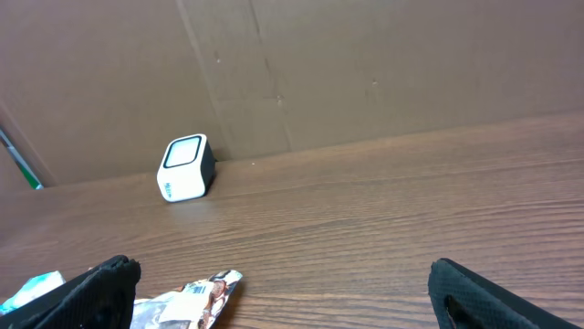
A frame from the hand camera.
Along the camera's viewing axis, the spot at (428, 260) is 31 cm out.
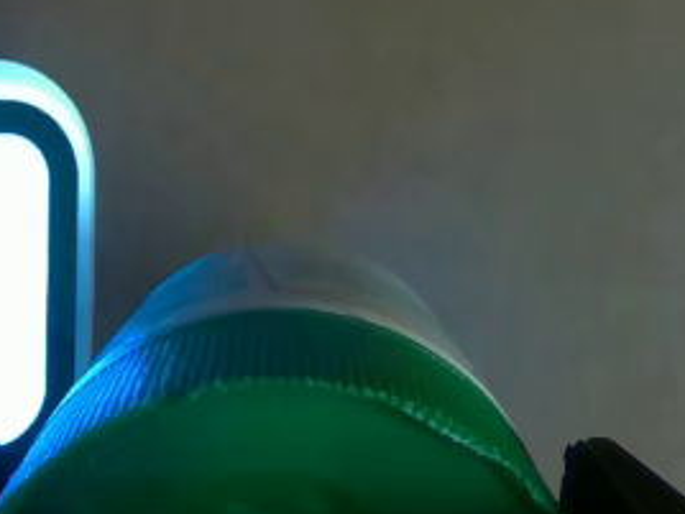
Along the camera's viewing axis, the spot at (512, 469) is 8 cm out.
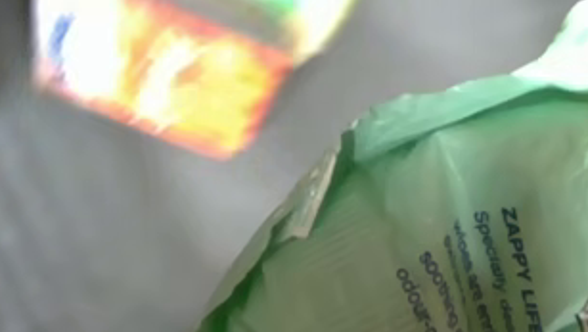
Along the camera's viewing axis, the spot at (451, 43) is 25 cm out.
